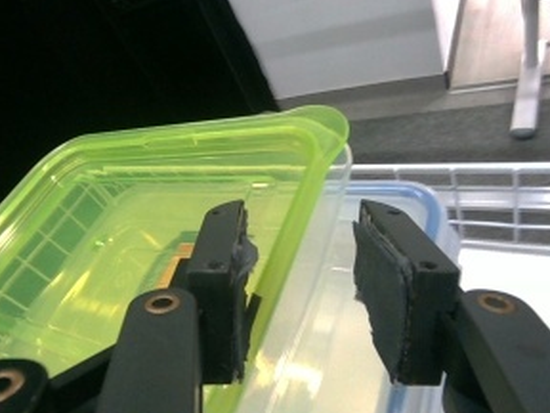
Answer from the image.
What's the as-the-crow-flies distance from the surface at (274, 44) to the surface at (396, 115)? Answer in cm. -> Approximately 58.2 centimetres
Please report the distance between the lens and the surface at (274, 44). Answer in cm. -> Approximately 173.5 centimetres
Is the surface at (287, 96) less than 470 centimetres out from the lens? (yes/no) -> Yes
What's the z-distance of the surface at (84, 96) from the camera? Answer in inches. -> Approximately 48.3 inches
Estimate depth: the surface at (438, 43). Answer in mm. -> Approximately 1515 millimetres
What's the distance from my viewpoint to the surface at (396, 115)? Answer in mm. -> Approximately 1636 millimetres
